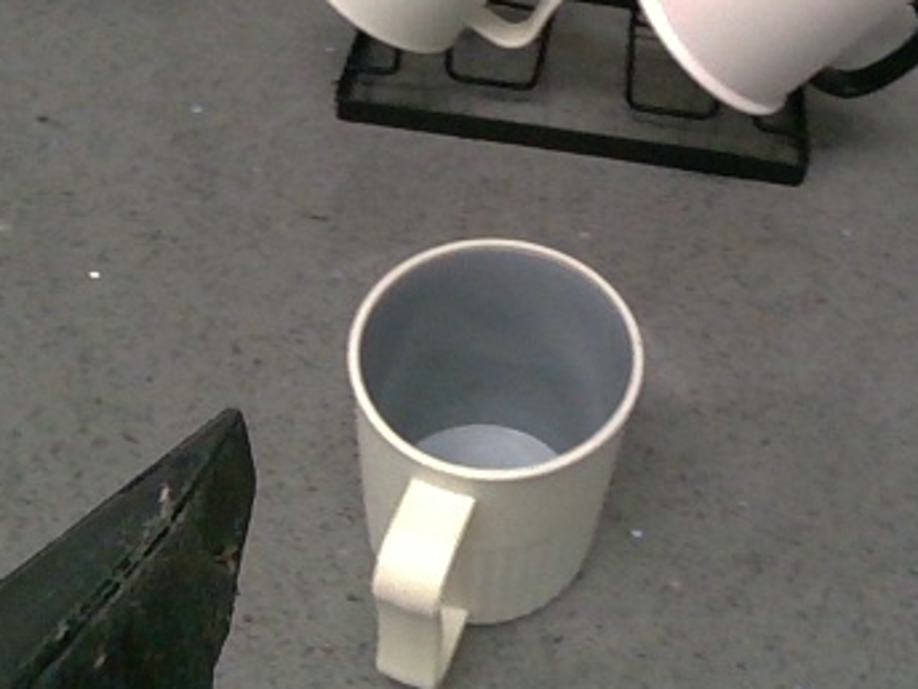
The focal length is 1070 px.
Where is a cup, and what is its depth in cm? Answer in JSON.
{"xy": [495, 348], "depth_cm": 35.4}
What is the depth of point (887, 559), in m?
0.37
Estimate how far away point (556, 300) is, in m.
0.33
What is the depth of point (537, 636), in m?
0.33
